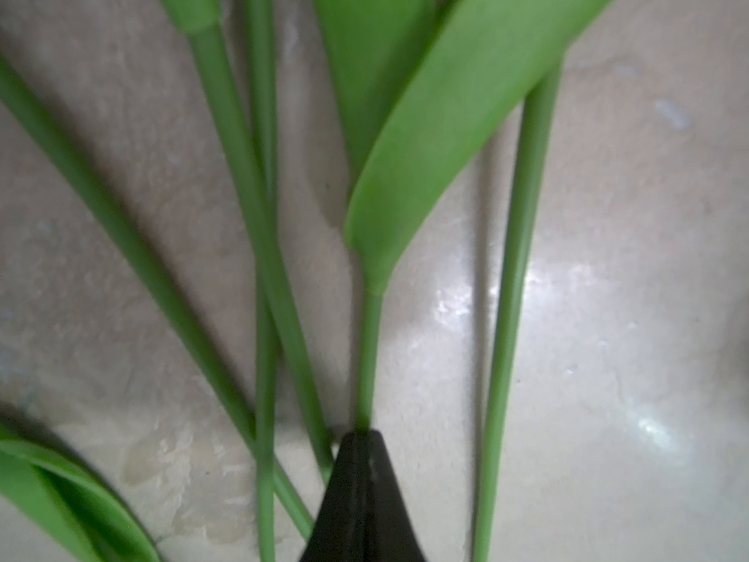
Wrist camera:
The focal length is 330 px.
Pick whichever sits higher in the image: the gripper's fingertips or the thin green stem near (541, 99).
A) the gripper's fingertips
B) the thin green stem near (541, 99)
B
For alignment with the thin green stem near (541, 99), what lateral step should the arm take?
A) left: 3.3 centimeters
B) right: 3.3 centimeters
B
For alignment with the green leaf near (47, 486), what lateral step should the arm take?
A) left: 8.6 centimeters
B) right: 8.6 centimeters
A
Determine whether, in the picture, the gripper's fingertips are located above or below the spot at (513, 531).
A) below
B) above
B
